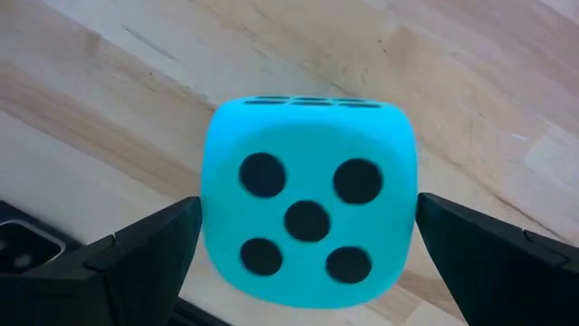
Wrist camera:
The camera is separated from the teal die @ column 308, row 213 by 4.3in.
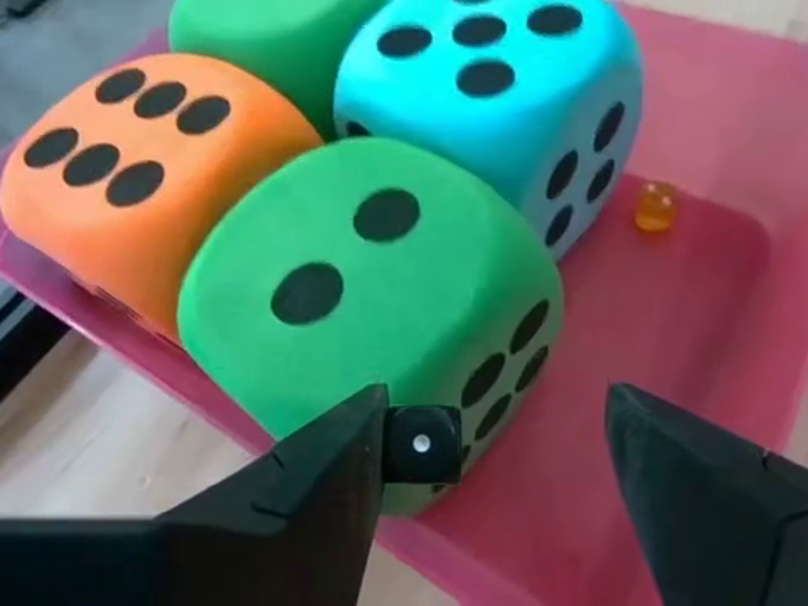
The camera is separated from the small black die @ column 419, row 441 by 3.8in.
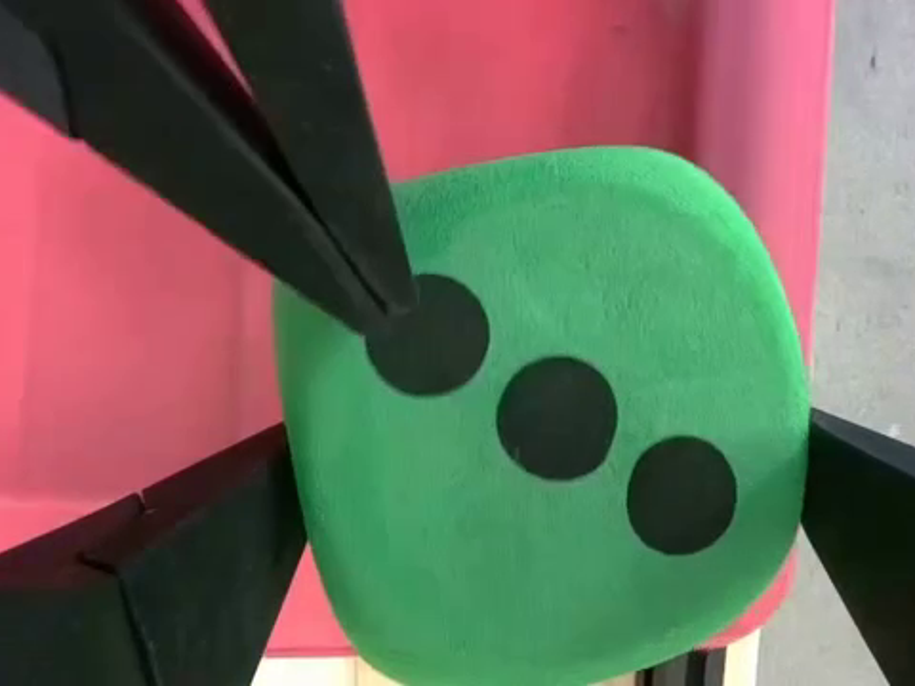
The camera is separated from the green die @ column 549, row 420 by 3.5in.
